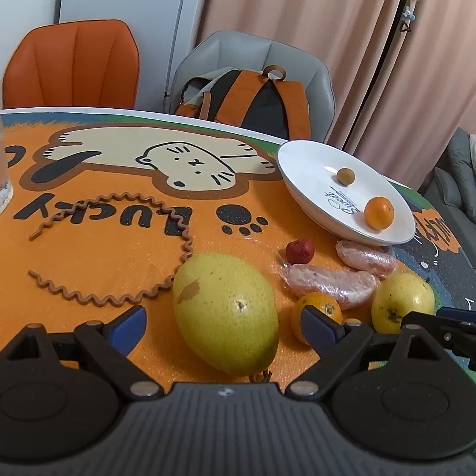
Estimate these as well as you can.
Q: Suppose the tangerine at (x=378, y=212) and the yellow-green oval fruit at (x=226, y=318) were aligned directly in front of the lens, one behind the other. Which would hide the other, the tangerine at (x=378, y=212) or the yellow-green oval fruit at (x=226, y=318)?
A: The yellow-green oval fruit.
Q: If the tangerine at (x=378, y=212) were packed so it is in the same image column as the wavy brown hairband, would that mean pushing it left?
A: Yes.
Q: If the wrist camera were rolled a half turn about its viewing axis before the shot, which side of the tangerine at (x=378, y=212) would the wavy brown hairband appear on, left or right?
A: Right.
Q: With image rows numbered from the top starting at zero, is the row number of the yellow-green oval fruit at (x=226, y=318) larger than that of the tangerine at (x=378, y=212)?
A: Yes.
